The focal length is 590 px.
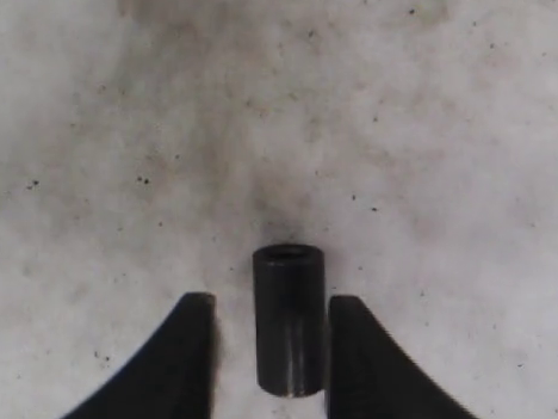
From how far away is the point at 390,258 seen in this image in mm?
159

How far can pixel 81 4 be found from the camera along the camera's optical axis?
5.27 inches

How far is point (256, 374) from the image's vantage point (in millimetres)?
160

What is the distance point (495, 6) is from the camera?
148mm

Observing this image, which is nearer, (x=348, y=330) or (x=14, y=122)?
(x=348, y=330)

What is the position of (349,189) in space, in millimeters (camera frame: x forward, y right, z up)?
(153, 18, 5)

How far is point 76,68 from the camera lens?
0.14 metres

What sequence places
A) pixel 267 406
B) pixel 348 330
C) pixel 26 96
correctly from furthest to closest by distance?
pixel 267 406 > pixel 26 96 > pixel 348 330

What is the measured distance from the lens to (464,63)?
15.0 cm

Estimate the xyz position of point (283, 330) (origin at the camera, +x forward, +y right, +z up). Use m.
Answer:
(0.144, 0.001, -0.029)

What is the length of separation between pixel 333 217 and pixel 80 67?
7.3 centimetres

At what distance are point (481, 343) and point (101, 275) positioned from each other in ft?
0.34

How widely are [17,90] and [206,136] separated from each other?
0.149ft

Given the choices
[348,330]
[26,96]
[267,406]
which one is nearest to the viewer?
[348,330]

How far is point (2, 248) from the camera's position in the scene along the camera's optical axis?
14.3 cm

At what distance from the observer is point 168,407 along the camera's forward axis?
7.6cm

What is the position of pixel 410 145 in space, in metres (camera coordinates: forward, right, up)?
(0.153, 0.034, 0.017)

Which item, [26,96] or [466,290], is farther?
[466,290]

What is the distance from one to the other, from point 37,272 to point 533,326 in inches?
5.23

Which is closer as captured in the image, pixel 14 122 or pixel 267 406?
pixel 14 122

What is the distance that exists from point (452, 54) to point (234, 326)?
9.0 cm

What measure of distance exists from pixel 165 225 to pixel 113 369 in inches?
1.57

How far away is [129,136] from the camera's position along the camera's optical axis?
142 millimetres
